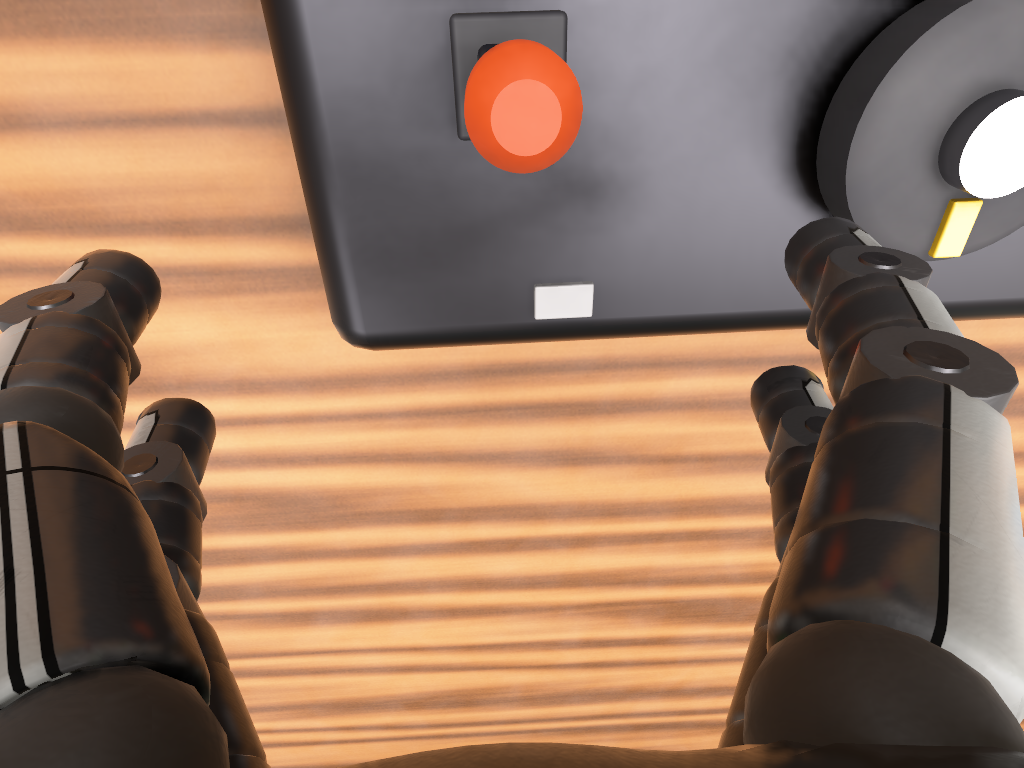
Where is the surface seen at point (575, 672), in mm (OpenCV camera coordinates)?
(63, 285, 584)

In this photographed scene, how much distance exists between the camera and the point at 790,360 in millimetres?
387

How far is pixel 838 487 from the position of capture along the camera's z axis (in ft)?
0.197

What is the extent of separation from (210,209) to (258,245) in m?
0.029

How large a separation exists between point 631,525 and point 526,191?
1.062ft

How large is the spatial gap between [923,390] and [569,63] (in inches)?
6.56

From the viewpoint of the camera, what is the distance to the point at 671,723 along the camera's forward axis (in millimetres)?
653

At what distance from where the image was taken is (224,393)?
0.376 m

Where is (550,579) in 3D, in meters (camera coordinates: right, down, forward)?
(0.033, 0.166, 0.500)

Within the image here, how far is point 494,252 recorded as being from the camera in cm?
22.9

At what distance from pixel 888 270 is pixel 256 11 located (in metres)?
0.283

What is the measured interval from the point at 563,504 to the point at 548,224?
0.274 meters

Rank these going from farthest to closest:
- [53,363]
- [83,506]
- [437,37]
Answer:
1. [437,37]
2. [53,363]
3. [83,506]

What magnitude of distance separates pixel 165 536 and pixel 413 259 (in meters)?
0.147

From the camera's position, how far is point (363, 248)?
0.738ft

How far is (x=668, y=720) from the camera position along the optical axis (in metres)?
0.649

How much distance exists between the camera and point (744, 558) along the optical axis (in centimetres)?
49.9

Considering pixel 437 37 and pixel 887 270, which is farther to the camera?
pixel 437 37

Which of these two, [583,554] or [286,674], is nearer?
[583,554]

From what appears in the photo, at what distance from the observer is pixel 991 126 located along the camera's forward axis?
17.5 centimetres

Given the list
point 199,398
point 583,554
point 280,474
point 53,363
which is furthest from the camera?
point 583,554

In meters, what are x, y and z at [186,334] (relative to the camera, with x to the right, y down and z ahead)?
(-0.194, -0.030, 0.352)

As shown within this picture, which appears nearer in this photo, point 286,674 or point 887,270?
point 887,270
